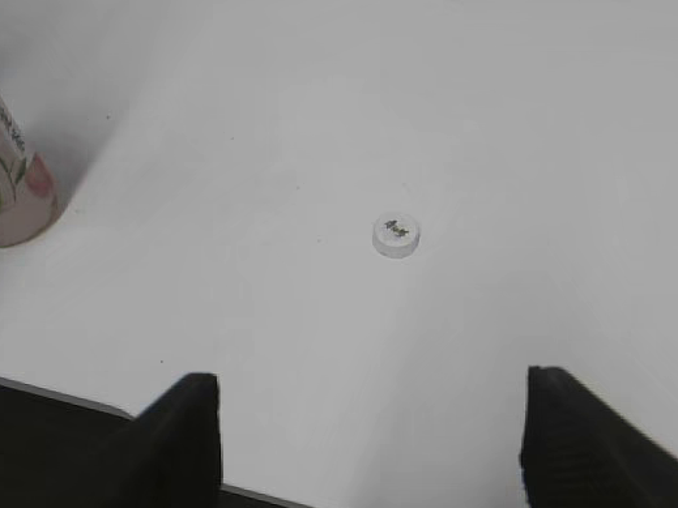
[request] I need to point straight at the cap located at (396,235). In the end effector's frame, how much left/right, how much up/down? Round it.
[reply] Right: 2 cm / down: 7 cm.
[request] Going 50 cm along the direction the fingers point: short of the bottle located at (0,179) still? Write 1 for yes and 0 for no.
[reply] 0
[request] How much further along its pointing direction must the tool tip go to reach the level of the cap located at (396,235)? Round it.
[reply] 30 cm.
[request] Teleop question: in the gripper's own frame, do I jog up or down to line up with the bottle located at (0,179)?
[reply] Down.
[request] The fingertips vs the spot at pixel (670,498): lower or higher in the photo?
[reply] Higher.
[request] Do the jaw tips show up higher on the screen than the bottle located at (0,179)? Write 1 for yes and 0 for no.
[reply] 0.
